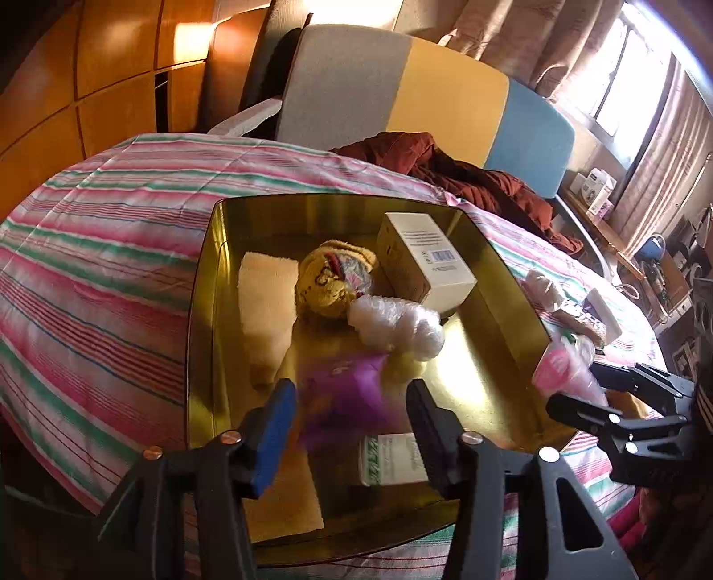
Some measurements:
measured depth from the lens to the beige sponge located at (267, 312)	0.152 m.
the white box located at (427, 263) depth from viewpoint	0.216 m.
